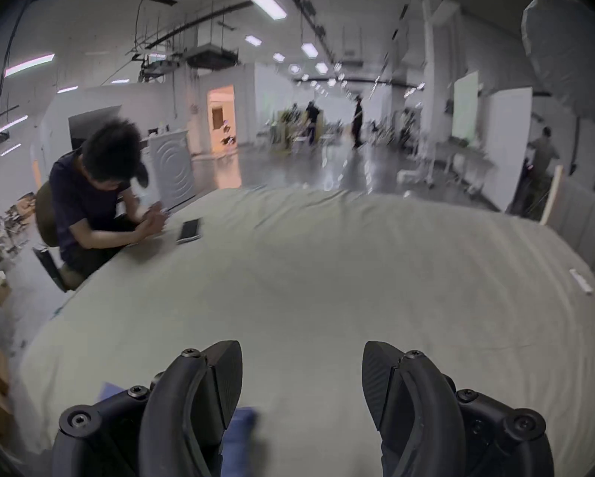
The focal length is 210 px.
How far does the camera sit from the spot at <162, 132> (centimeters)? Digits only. 187.5
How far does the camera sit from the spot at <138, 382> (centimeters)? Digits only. 21.7
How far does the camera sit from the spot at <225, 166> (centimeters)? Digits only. 443.6
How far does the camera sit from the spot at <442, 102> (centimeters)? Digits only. 387.9
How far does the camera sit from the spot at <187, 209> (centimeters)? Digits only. 83.4
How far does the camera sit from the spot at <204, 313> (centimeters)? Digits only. 35.7
